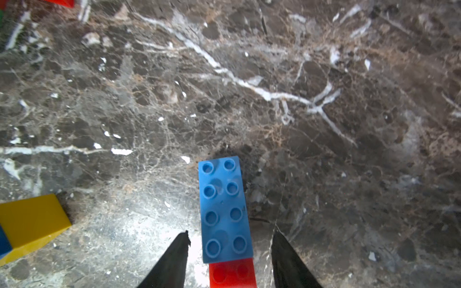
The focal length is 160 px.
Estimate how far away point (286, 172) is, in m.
0.142
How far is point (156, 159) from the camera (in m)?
0.144
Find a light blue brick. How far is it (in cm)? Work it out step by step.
Position in the image: (226, 236)
Edge pixels: (200, 213), (246, 206)
Size in pixels = sqrt((246 - 200)^2 + (213 - 206)^2) = 47 px
Physical size: about 3.0 cm
Distance = focal length * physical size / size in pixels = 160 * 3.0 / 47 = 10.2 cm
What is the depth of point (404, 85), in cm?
14.6
